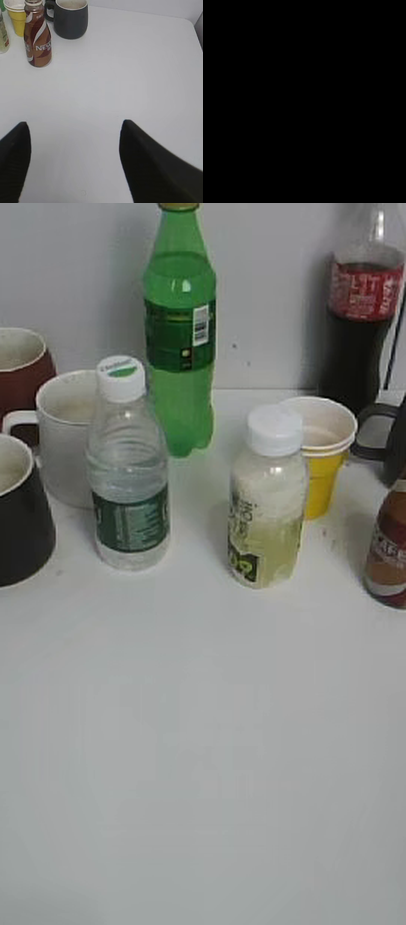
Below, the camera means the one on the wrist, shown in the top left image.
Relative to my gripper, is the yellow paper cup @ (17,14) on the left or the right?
left
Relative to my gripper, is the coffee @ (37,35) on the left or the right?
left
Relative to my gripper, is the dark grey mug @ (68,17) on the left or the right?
left
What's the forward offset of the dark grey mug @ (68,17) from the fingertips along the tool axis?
around 42.0cm
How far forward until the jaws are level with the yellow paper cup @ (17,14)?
around 41.5cm
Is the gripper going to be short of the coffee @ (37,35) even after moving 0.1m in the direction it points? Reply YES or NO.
YES
